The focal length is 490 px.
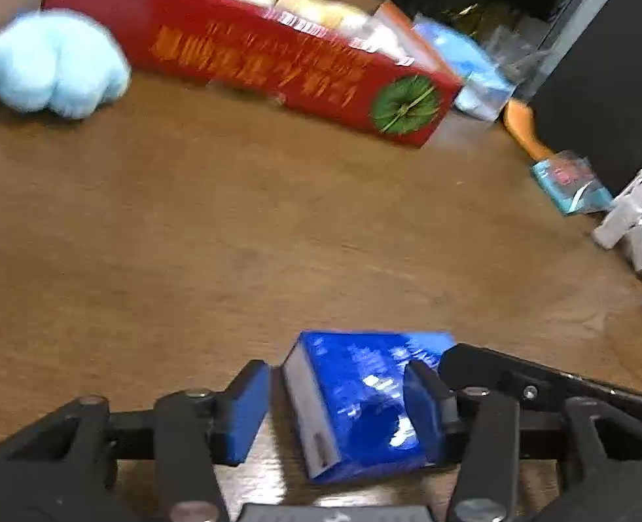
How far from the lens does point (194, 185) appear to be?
24.4 centimetres

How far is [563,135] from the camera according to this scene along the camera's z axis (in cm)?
61.1

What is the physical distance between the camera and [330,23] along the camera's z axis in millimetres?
418

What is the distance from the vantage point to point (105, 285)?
17.8 centimetres

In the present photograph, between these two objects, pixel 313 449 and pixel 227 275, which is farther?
pixel 227 275

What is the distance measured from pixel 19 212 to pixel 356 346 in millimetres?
151

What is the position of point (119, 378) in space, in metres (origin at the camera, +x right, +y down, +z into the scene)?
(-0.070, 0.040, 0.155)

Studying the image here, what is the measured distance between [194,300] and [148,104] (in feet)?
0.493

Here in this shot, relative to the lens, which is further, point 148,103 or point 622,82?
point 622,82

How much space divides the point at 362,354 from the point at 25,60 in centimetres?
21.7

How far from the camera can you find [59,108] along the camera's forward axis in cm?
22.1

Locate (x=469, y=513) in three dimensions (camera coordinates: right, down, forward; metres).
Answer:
(0.021, 0.036, 0.060)

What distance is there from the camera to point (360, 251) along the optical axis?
266 mm

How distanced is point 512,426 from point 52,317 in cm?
15.3

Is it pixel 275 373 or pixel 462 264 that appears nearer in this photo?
pixel 275 373

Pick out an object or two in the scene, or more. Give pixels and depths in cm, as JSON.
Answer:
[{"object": "blue tissue pack", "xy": [365, 404], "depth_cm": 15.2}, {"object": "table", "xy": [146, 240], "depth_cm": 20.4}, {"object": "filled red box", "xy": [264, 44], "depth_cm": 30.9}, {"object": "blue plush", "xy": [48, 67], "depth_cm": 21.0}]

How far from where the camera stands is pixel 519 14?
3060 mm

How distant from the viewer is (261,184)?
270 millimetres
